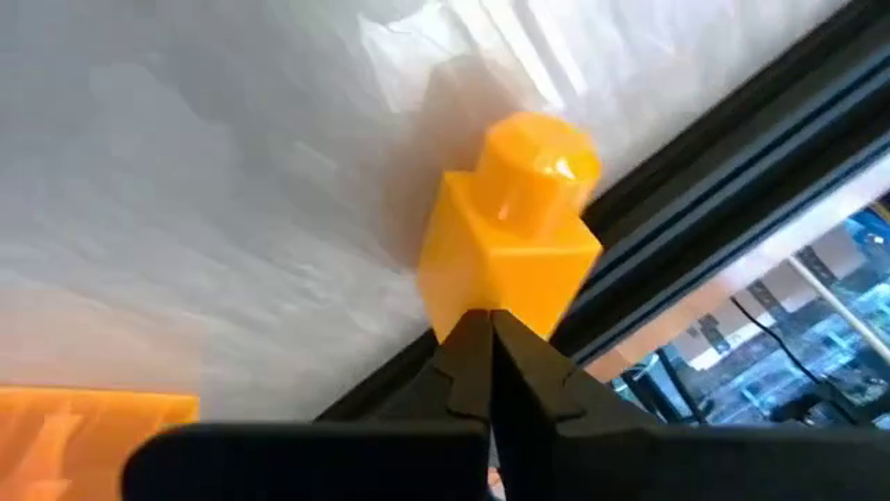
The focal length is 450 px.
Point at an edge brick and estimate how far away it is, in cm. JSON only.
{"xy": [518, 228], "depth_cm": 10.1}
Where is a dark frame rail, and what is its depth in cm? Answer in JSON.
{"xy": [723, 181], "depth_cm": 14.5}
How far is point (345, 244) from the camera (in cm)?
11.7
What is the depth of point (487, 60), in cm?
9.7
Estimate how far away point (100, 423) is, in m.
0.114
